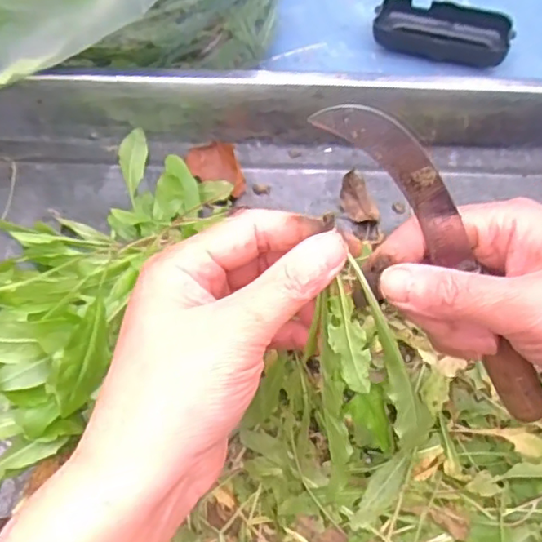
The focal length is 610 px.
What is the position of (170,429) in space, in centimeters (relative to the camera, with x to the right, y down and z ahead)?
(-3.4, 5.3, 20.5)

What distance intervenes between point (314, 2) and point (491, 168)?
0.813ft

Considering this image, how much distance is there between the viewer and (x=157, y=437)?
204 millimetres

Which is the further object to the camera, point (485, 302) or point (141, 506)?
point (485, 302)

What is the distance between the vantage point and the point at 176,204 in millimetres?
403

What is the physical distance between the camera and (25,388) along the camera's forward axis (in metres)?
0.301

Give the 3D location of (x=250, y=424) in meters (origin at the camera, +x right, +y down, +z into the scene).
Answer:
(-0.011, 0.084, 0.332)

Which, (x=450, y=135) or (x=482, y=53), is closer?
(x=450, y=135)

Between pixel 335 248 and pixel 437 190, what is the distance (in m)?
0.046

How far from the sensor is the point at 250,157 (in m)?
0.438

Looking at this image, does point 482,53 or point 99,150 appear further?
point 482,53

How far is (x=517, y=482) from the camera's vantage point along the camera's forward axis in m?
0.311

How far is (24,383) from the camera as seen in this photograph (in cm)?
30.1

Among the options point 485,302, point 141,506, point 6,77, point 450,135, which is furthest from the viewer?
point 450,135

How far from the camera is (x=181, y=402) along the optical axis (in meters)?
0.207

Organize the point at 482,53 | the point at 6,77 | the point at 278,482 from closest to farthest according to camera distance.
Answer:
1. the point at 278,482
2. the point at 6,77
3. the point at 482,53

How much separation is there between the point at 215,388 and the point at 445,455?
0.163 metres

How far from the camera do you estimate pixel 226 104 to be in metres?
0.418

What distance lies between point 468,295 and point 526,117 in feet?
0.811

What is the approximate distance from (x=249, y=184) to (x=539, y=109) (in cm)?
20.8

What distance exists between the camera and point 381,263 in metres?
0.257

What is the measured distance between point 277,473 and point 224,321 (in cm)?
13.6

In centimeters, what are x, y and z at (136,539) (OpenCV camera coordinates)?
(-4.7, 9.4, 21.1)
